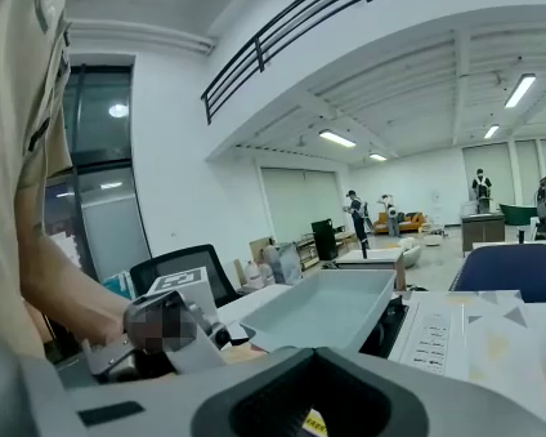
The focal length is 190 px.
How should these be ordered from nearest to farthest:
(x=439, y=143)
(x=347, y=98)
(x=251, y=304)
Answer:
(x=251, y=304) < (x=347, y=98) < (x=439, y=143)

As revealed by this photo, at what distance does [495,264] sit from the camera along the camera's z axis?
296 mm

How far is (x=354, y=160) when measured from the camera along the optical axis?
20.228ft

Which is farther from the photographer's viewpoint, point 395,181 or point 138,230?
point 395,181

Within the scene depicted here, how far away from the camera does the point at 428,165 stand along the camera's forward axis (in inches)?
185.12

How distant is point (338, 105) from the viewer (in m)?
2.750

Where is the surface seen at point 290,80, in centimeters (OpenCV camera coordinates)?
(12.2, -144.5, 189.1)

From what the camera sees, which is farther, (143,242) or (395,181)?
(395,181)

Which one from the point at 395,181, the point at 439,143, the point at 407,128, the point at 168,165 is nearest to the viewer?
the point at 168,165

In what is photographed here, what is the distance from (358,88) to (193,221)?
123.41 inches

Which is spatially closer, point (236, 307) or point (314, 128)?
point (236, 307)

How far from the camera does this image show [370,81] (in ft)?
7.002

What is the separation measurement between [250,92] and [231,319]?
2.622 metres

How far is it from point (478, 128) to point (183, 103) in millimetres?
6159

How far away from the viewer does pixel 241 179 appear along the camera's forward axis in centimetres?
392.4

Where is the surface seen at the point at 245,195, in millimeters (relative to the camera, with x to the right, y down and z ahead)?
(-546, -458, 3940)

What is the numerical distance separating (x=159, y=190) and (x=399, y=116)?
430.4 centimetres

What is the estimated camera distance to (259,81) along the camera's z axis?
7.284 ft

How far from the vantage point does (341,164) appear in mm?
6364

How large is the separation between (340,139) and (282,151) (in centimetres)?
171.7

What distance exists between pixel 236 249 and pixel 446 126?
527.7cm

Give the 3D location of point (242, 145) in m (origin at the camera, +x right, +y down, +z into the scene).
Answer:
(-0.611, -1.433, 3.862)

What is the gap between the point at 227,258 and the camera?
11.451ft
